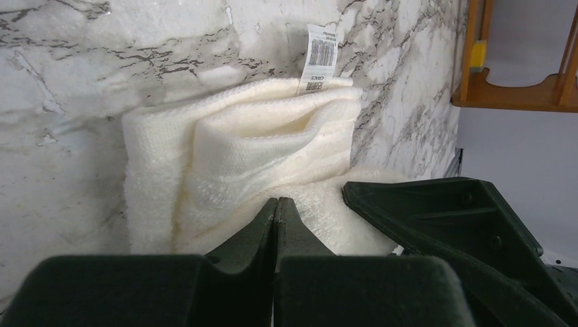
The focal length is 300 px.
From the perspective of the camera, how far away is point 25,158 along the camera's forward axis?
0.080 m

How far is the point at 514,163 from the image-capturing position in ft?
2.242

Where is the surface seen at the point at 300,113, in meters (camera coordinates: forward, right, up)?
(0.148, 0.004, 0.027)

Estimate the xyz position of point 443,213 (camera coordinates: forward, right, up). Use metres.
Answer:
(0.161, 0.083, -0.025)

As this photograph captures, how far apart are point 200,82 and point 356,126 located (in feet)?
0.497

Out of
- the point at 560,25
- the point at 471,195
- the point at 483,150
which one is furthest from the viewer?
the point at 483,150

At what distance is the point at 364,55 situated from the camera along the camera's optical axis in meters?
0.232

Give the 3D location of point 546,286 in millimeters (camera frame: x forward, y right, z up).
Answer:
(127, 110, -52)

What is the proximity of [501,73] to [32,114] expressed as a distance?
77.6cm

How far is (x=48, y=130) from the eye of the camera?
0.082m

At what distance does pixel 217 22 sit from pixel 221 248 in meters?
0.091

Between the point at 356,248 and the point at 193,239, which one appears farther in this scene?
the point at 356,248

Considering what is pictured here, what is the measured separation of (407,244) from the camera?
15.0cm

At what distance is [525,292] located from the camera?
0.122m

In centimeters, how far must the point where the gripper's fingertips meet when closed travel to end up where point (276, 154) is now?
2.9

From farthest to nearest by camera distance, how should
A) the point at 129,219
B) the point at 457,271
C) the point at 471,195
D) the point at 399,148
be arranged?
1. the point at 399,148
2. the point at 471,195
3. the point at 457,271
4. the point at 129,219

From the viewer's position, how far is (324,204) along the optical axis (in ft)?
0.521

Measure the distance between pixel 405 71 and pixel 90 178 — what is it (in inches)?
12.19

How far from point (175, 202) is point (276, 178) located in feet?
0.158

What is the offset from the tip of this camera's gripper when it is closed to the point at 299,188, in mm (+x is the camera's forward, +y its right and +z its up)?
(2, 11, 8)

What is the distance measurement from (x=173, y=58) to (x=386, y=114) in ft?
0.765

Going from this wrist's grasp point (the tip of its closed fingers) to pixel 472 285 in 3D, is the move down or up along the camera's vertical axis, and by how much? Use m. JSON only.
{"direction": "down", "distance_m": 0.036}

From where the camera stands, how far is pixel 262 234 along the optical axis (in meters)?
0.094

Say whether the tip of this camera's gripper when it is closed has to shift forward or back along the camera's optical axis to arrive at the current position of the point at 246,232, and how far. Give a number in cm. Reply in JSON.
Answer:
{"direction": "back", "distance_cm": 5.2}

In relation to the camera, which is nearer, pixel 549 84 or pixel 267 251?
pixel 267 251

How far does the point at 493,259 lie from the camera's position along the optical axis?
0.150 meters

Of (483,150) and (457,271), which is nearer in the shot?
(457,271)
